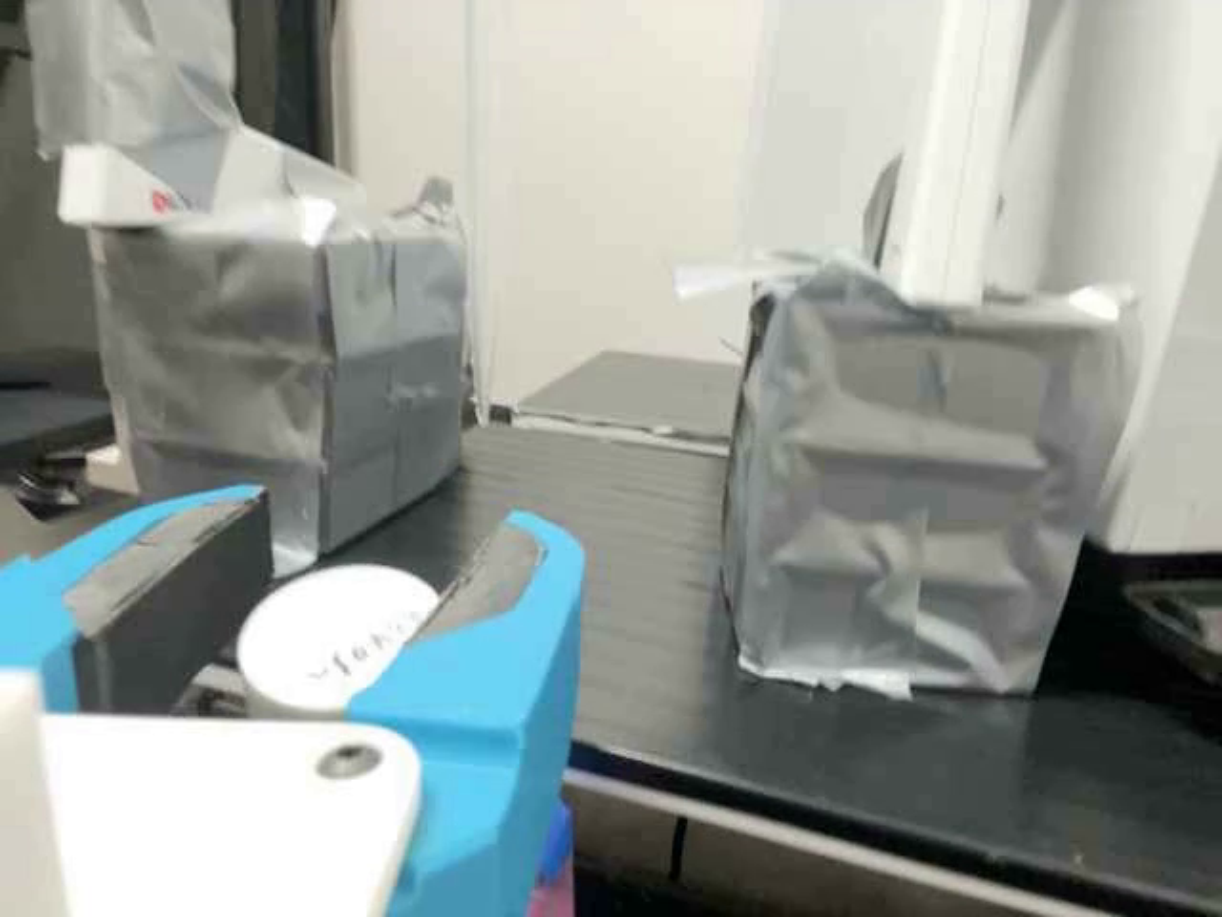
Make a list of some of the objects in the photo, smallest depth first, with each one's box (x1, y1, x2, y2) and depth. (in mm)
black flat panel: [330, 428, 1222, 913]; 208 mm
silver wrapped box: [722, 258, 1140, 695]; 232 mm
silver wrapped box: [29, 0, 466, 573]; 281 mm
black flat panel: [519, 352, 741, 443]; 591 mm

